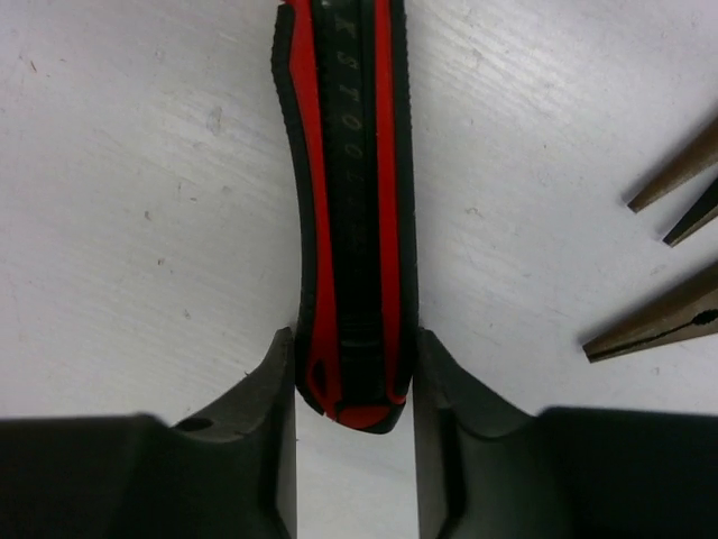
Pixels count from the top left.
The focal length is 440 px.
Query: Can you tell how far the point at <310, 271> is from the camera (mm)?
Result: approx. 124 mm
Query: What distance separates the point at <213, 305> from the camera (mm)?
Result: approx. 148 mm
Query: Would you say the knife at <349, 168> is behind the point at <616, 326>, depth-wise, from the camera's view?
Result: no
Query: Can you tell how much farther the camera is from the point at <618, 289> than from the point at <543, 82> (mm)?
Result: approx. 27 mm
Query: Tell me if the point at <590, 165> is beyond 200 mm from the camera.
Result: no
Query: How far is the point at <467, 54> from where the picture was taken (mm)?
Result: approx. 113 mm
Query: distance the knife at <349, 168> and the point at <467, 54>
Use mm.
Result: approx. 43 mm
